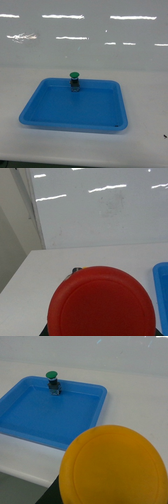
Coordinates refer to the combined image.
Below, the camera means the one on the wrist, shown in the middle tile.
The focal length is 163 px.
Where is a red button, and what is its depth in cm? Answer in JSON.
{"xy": [101, 310], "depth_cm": 6.2}
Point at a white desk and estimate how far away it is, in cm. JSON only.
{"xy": [45, 281], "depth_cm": 58.2}
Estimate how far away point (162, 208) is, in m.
0.576
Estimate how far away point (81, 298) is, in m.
0.063
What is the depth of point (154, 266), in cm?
46.2
